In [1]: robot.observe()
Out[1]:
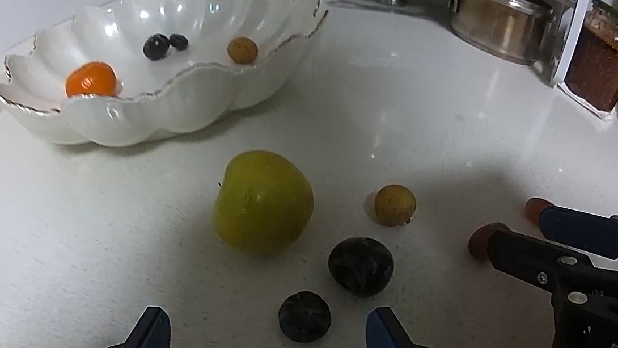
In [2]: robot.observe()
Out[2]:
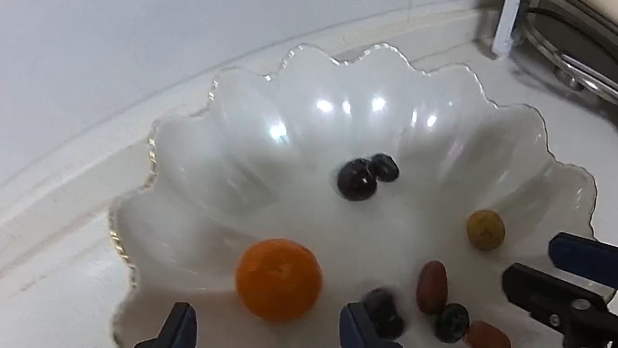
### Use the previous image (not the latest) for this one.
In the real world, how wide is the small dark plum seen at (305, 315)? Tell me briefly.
In reality, the small dark plum seen at (305, 315) is 2 centimeters wide.

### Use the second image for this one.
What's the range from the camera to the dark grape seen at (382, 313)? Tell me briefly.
The camera sees the dark grape seen at (382, 313) at a depth of 16 centimeters.

